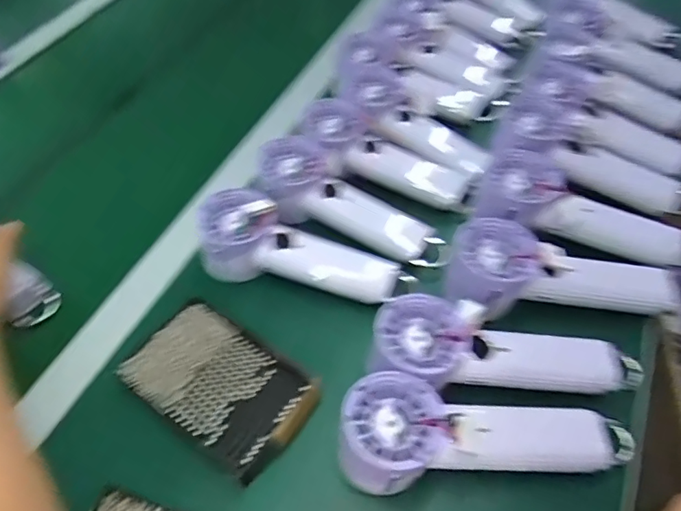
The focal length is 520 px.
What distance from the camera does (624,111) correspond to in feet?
1.79

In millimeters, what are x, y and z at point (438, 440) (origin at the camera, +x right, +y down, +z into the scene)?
(61, 116, 328)

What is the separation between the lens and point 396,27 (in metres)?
0.63

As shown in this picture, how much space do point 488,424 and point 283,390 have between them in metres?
0.15

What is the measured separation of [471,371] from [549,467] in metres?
0.08

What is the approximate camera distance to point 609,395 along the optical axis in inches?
15.10

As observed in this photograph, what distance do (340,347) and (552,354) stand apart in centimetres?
16.1

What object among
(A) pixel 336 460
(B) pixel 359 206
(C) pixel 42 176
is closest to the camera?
(A) pixel 336 460

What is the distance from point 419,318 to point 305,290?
113 mm

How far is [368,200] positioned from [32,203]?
0.83 meters

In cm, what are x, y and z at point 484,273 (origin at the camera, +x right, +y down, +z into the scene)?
(11.0, 1.3, 40.2)

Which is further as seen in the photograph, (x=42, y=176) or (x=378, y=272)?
(x=42, y=176)

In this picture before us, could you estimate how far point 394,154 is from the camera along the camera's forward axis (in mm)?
521

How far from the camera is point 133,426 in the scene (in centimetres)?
37.5

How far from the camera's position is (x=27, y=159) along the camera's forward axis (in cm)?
94.9

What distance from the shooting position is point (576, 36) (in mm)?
599

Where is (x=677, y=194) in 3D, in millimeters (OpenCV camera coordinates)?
(312, -56, 492)

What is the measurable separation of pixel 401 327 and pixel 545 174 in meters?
0.21

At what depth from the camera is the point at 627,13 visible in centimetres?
64.3

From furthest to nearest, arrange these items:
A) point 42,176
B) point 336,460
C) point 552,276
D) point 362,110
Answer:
1. point 42,176
2. point 362,110
3. point 552,276
4. point 336,460

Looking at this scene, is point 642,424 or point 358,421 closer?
point 358,421

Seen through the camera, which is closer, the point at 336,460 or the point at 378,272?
the point at 336,460

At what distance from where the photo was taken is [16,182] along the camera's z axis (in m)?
0.95
